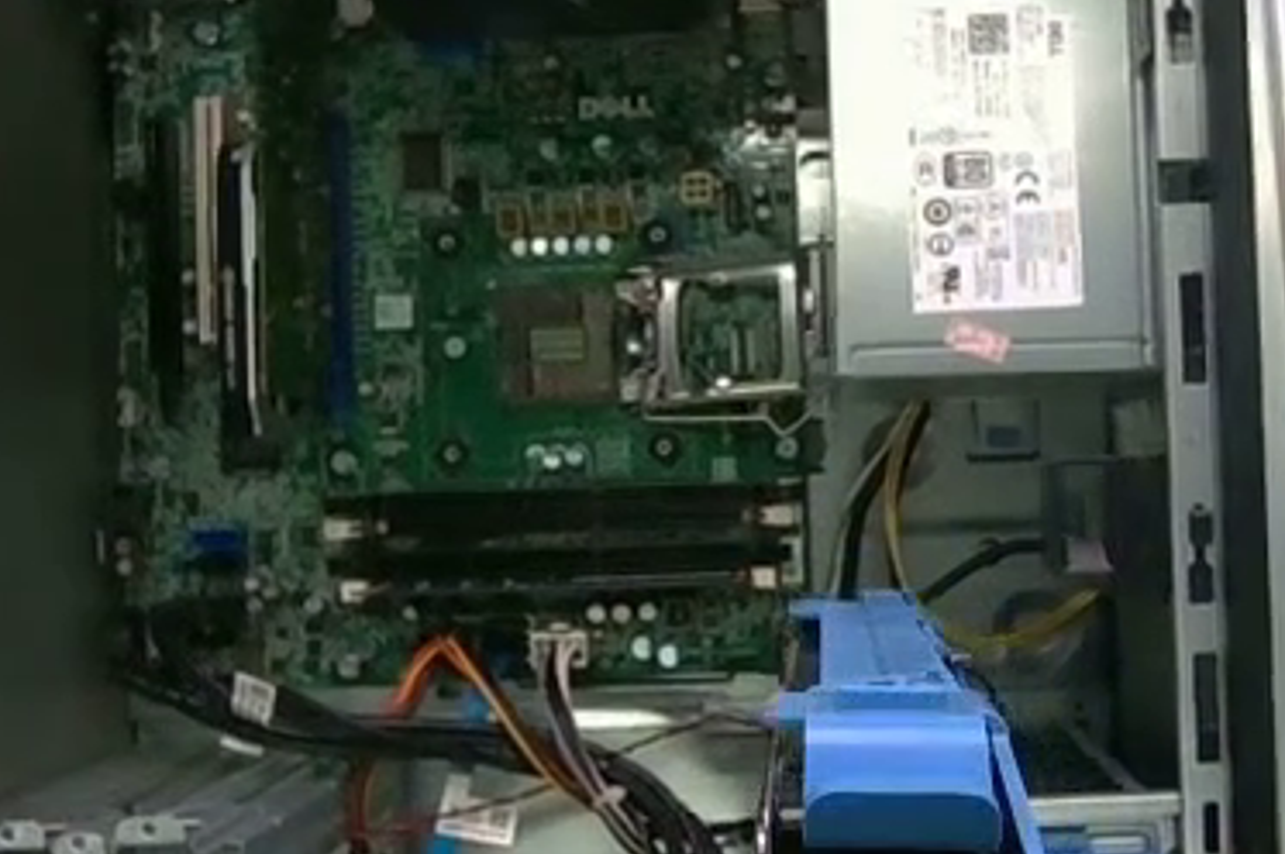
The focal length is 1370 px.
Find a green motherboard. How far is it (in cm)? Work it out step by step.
Location: (466, 349)
Endpoints: (120, 339), (802, 344)
Size in pixels = √((802 − 120)² + (344 − 339)²) = 682 px
Physical size ≈ 24.2 cm
Depth = focal length × physical size ÷ size in pixels = 1370 × 24.2 ÷ 682 = 48.6 cm
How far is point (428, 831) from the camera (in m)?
0.433
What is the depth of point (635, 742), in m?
0.477
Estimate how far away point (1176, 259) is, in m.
0.332
